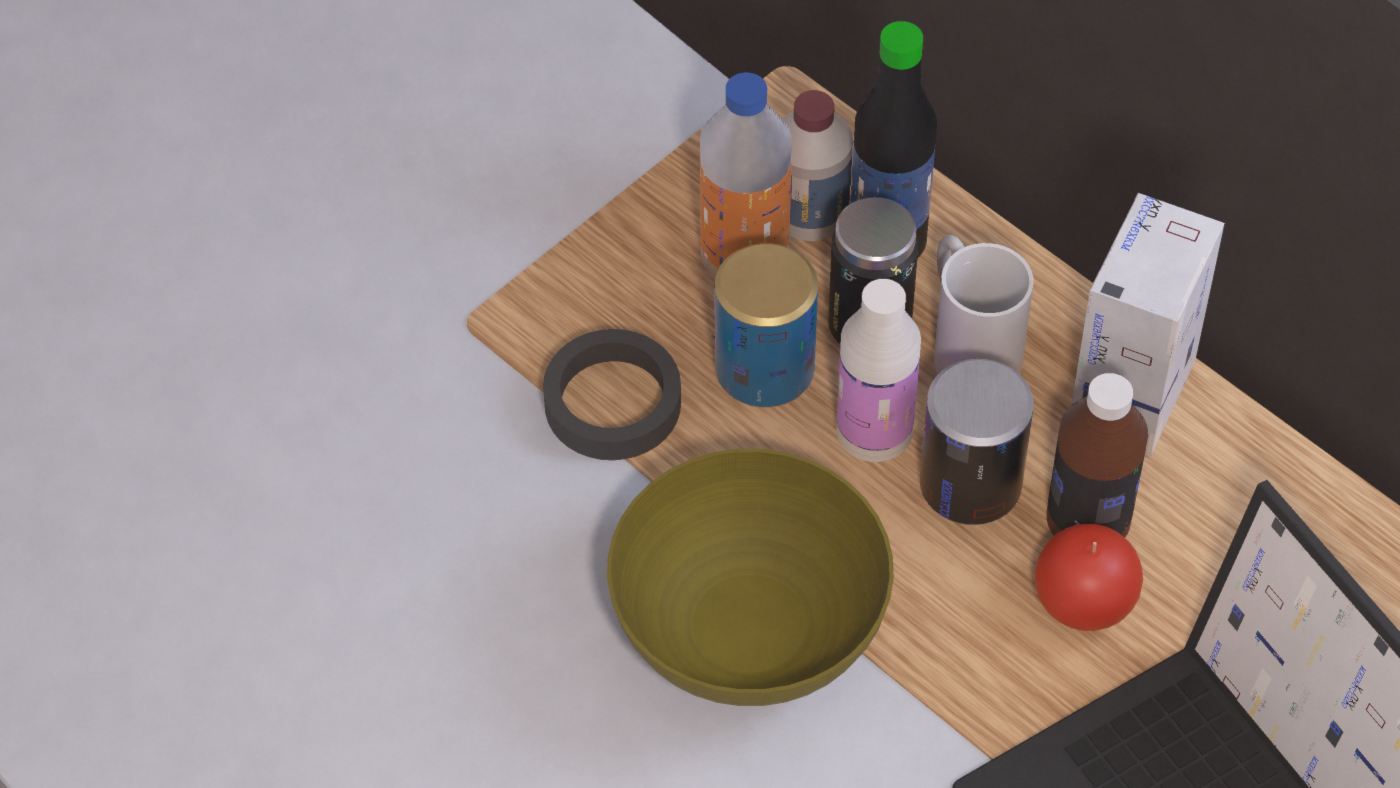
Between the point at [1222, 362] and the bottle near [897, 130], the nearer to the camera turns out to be the bottle near [897, 130].
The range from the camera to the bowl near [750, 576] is 2.23 meters.
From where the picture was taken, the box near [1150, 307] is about 2.16 meters away.
